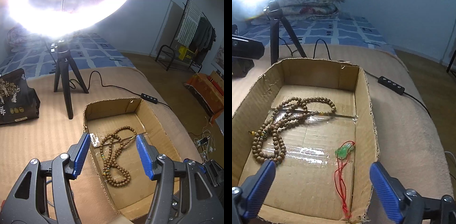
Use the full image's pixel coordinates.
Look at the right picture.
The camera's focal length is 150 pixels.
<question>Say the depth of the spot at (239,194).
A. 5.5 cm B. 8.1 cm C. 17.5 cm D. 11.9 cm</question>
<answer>A. 5.5 cm</answer>
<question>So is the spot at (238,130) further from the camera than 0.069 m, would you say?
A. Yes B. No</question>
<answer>A. Yes</answer>
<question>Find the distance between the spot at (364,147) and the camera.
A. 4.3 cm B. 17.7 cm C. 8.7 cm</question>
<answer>B. 17.7 cm</answer>
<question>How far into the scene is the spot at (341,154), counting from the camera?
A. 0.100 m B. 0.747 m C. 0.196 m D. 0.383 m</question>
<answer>C. 0.196 m</answer>
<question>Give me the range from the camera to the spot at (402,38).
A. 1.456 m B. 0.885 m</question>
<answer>A. 1.456 m</answer>
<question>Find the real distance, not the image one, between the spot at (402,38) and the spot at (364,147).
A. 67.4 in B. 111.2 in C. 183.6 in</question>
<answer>A. 67.4 in</answer>
